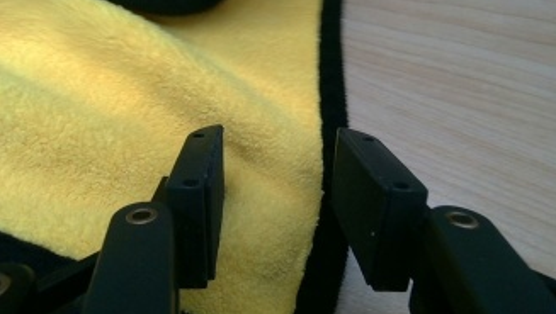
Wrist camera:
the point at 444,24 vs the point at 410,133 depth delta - 0.029 m
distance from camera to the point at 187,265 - 0.070 m
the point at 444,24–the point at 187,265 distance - 0.148 m
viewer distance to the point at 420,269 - 0.069 m
